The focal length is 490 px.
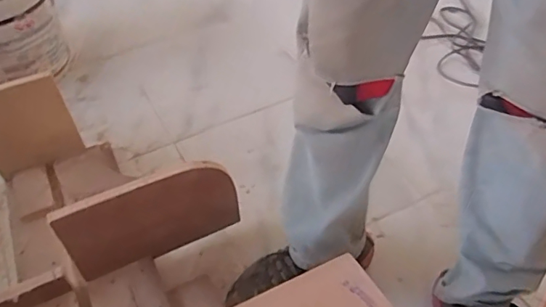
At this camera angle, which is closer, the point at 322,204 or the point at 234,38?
the point at 322,204

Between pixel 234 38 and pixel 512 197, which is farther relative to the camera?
pixel 234 38

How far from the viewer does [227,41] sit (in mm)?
1388

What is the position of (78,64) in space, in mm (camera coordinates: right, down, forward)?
(-539, -246, 1357)

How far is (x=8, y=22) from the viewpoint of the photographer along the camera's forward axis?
114.2 cm

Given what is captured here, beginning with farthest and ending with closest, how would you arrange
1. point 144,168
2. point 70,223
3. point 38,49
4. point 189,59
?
1. point 189,59
2. point 38,49
3. point 144,168
4. point 70,223

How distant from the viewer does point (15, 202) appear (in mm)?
1010

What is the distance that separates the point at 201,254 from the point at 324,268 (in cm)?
33.3

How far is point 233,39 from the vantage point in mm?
1386

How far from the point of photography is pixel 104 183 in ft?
3.467

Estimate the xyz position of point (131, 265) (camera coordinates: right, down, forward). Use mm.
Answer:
(-260, 207, 899)

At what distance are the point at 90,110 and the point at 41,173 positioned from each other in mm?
260

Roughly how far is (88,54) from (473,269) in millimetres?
1134

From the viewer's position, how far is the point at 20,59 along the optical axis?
1.205 metres

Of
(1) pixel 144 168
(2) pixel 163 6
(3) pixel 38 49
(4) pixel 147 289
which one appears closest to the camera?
(4) pixel 147 289

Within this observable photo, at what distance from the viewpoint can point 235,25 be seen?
143.0 cm

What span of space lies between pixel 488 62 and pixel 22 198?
2.982 ft

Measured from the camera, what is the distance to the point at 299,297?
0.676 meters

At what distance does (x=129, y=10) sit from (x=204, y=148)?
0.702 meters

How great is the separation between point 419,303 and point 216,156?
21.01 inches

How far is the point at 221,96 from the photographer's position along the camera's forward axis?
4.113 feet

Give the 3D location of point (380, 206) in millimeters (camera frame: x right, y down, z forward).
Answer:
(245, 122, 1143)

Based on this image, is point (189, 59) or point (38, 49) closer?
point (38, 49)
